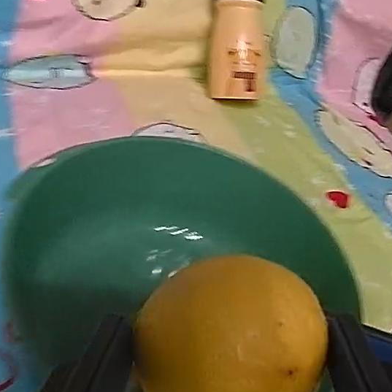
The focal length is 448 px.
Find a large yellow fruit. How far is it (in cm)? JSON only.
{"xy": [230, 340], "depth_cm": 9.8}
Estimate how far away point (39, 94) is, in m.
0.417
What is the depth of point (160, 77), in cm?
52.7
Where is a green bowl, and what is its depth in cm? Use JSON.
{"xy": [88, 216], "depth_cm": 29.2}
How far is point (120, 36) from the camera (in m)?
0.474
